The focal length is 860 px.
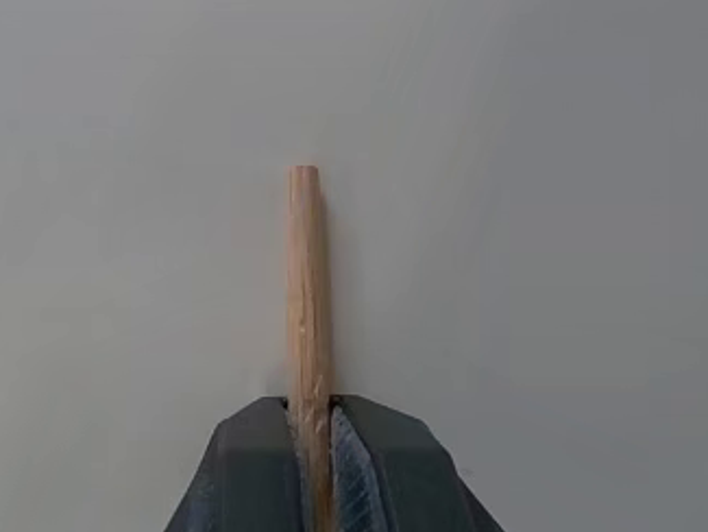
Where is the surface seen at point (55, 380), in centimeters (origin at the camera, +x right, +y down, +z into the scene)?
(-3.5, 1.3, 9.9)

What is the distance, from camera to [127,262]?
103mm

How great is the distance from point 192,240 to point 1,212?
0.024m

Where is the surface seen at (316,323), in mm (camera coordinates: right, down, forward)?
(-5, 7, 106)

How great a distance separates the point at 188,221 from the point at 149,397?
0.072 ft

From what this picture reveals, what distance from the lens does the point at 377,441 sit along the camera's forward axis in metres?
0.084

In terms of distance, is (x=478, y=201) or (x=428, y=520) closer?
(x=428, y=520)

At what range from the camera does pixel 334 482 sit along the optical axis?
0.096 m

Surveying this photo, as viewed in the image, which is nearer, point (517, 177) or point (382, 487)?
point (382, 487)

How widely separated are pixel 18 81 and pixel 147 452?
4.9 cm

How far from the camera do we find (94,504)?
9.5 centimetres

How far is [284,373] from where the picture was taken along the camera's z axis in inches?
4.11

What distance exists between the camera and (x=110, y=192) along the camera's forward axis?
0.340 feet

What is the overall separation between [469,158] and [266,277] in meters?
0.030

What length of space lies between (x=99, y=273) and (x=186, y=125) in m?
0.021

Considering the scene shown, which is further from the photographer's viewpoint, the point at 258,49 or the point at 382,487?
the point at 258,49

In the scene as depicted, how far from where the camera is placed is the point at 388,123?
11.1 cm

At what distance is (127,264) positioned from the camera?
0.103 meters

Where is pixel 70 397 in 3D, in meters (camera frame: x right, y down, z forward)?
(-0.034, 0.016, 0.098)

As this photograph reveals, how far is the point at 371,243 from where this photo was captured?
0.108m
